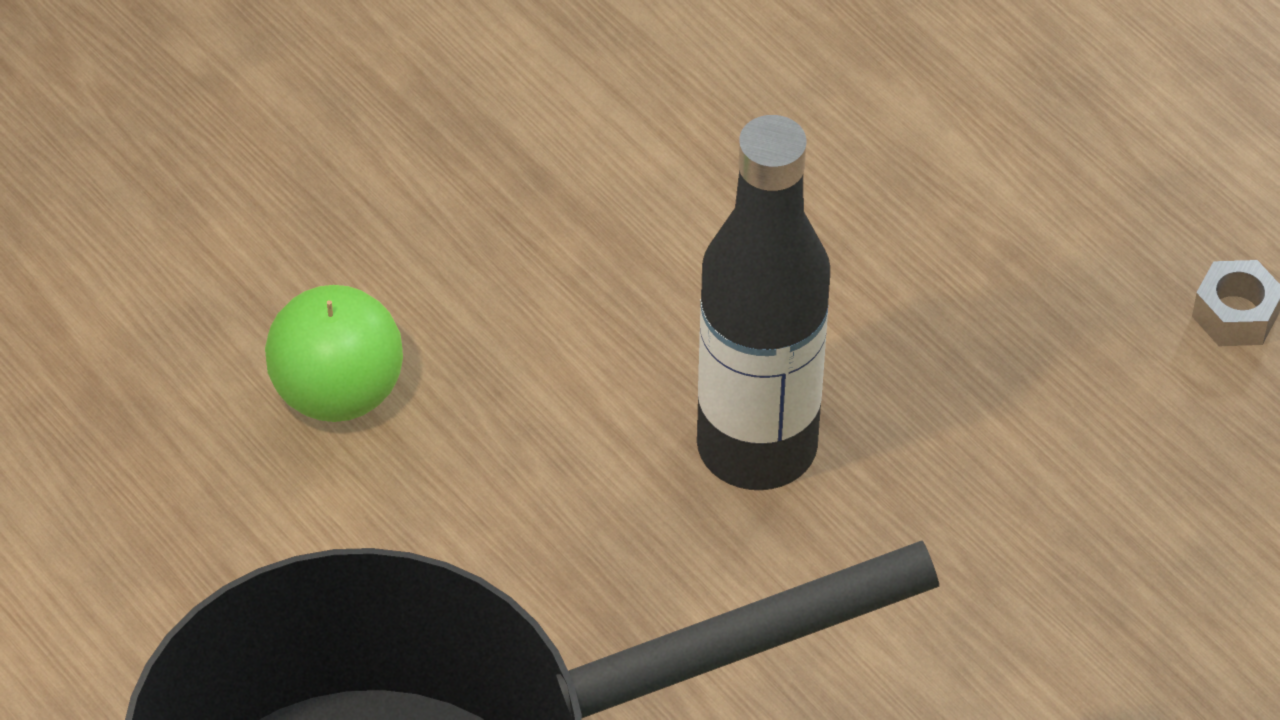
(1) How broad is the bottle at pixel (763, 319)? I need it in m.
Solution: about 0.06 m
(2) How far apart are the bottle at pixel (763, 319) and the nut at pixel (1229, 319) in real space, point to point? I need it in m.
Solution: about 0.28 m
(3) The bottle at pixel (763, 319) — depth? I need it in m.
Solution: about 1.82 m
